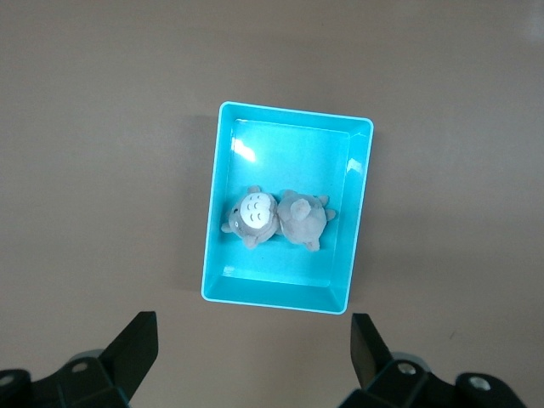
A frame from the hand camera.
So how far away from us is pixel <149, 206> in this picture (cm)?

62 cm.

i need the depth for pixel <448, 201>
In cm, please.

63 cm.

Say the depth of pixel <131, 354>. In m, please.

0.13 m.

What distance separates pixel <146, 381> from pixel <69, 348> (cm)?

17 cm.

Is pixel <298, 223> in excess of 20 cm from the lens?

Yes.

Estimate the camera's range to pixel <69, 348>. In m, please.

0.65 m.

